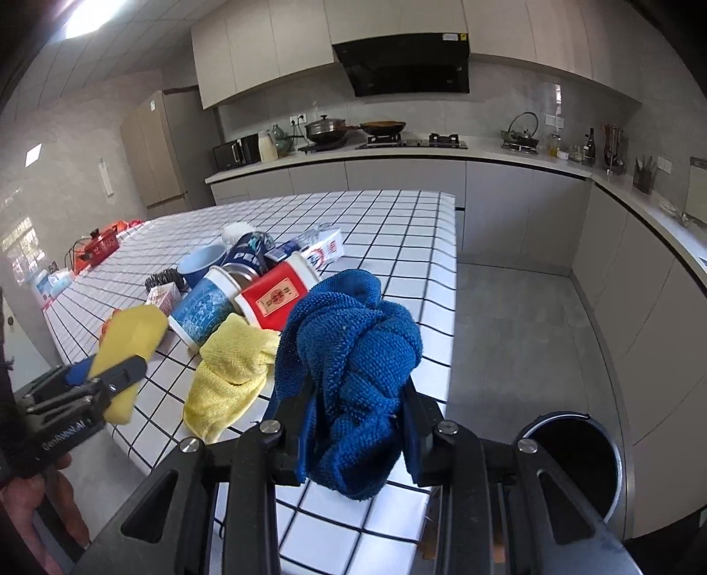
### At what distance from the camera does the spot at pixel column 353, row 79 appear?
roughly 146.9 centimeters

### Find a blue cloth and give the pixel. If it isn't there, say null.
column 353, row 354

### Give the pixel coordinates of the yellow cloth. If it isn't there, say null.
column 229, row 367

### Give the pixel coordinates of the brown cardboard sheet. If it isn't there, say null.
null

